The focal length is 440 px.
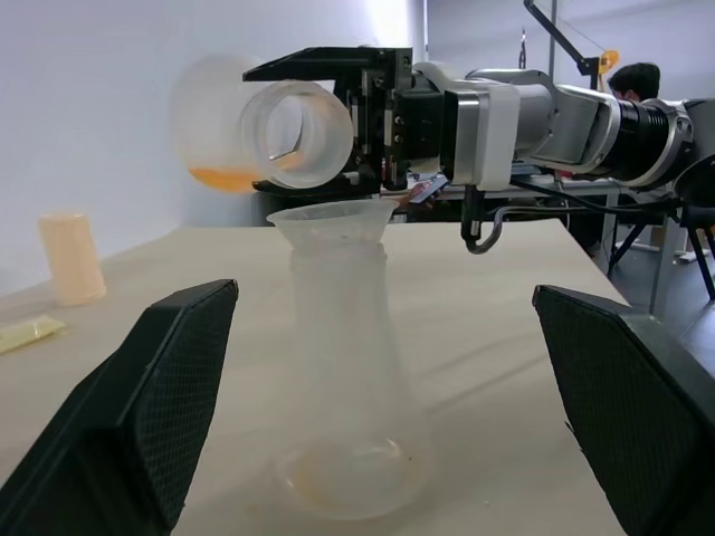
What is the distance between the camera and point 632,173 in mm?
312

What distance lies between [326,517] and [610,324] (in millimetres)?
177

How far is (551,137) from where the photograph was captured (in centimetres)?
28.6

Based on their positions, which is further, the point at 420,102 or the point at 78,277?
the point at 78,277

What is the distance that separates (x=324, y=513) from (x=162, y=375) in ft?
0.570

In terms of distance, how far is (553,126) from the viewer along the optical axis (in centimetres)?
28.2

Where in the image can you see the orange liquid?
(223, 175)

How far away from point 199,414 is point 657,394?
0.241 feet

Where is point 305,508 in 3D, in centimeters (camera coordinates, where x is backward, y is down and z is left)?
(-20.8, 11.6, 2.4)

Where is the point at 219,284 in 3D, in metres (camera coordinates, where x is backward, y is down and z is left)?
(-0.096, 0.003, 0.030)

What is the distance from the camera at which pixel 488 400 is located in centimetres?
28.3

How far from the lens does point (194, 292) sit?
88 millimetres

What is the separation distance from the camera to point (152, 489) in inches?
2.48

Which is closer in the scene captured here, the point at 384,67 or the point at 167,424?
the point at 167,424

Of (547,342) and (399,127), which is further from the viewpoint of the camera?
(399,127)

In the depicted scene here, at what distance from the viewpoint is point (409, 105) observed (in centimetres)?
22.3

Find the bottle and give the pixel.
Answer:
(345, 369)

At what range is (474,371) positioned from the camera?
319mm

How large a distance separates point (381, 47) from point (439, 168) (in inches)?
2.74
